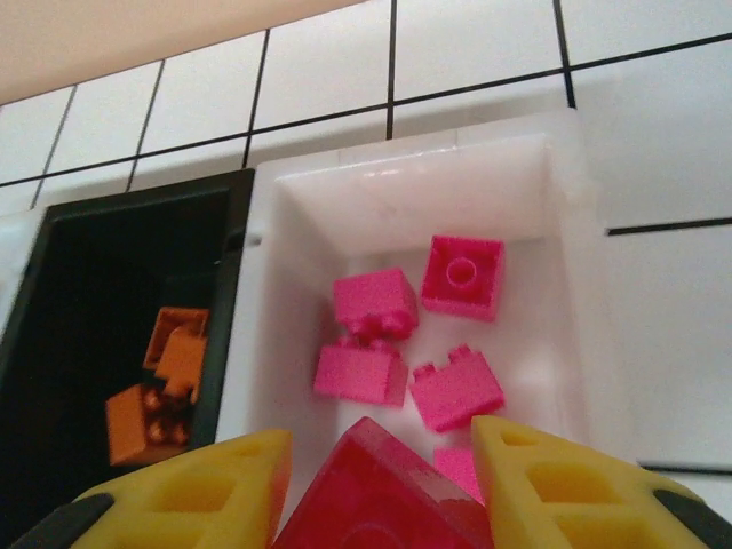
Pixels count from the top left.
Operator: Does the magenta pink plastic brick at pixel [463, 275] measure wider than 60 mm across? (Y/N)
Robot: N
Operator: depth check: the magenta pink plastic brick at pixel [463, 275] vs the black container, which is farther
Robot: the black container
Operator: What depth would a depth sensor at the camera report for the white open-top bin at pixel [344, 212] in millimetres?
Robot: 193 mm
